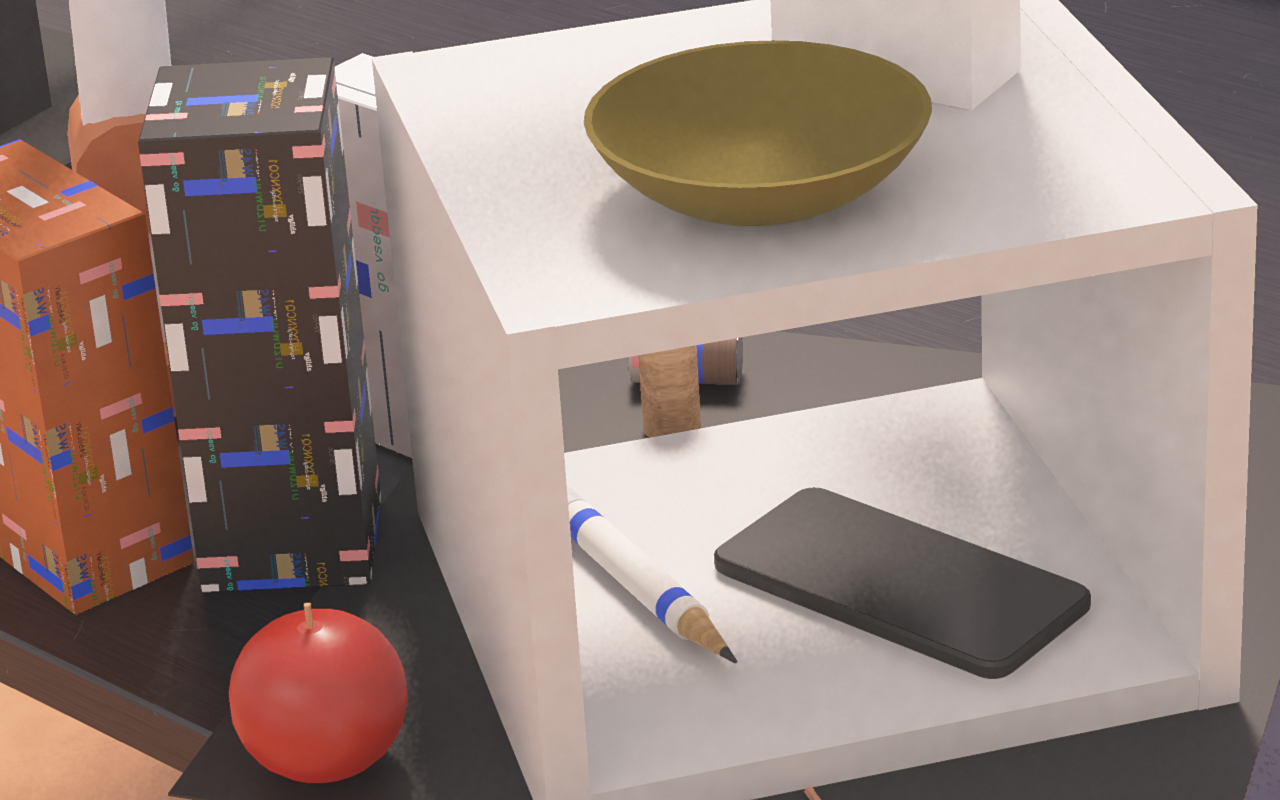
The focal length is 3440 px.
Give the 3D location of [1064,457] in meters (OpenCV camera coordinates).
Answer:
(0.178, 0.024, 1.444)

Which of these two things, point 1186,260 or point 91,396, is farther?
point 91,396

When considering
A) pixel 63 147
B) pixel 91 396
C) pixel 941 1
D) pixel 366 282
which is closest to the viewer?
pixel 941 1

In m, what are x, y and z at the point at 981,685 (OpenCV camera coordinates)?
(0.132, 0.110, 1.329)

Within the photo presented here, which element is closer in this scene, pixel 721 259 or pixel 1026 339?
pixel 721 259

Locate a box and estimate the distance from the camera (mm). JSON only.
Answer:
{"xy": [263, 322], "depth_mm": 1386}

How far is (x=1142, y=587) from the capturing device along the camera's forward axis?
1.376 meters

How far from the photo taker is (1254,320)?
1.609 m

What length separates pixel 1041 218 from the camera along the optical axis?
1234 mm

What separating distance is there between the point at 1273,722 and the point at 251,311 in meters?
1.011

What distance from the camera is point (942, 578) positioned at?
1381 millimetres

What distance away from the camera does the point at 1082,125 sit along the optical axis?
1.300 metres

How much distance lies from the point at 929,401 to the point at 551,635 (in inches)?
13.15

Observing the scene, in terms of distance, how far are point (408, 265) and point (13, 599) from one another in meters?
0.230

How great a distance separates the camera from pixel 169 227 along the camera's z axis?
1.365 m

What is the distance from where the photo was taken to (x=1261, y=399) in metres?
1.542

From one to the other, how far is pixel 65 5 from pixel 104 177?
1.739ft

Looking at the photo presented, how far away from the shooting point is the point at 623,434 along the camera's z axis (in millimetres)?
1546
